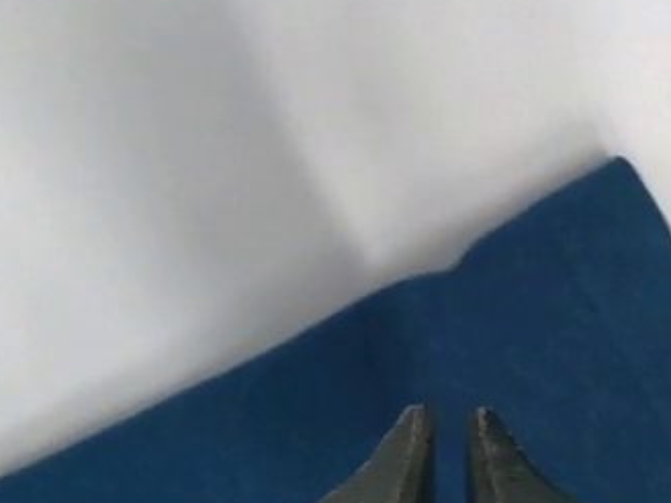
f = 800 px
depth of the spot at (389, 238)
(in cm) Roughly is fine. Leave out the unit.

20

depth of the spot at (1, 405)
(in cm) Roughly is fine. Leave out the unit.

21

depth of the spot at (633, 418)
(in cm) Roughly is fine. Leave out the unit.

19

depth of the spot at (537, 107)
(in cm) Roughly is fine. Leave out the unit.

19

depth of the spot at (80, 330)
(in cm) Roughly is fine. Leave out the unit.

21

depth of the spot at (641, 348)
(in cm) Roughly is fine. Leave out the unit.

19

